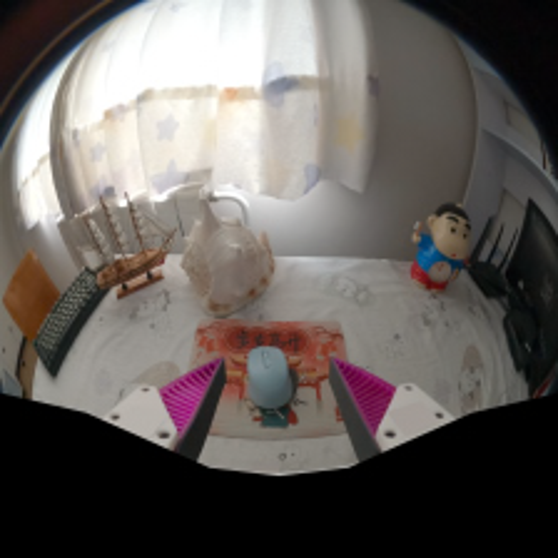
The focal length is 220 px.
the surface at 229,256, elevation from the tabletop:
4.4 inches
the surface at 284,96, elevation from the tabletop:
14.5 inches
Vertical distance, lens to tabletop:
12.9 inches
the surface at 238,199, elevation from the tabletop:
2.4 inches
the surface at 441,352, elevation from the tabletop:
0.0 inches
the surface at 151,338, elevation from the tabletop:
0.0 inches
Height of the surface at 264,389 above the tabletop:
1.8 inches
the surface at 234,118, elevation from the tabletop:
12.3 inches
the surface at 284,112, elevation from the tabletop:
12.9 inches
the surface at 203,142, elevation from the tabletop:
9.5 inches
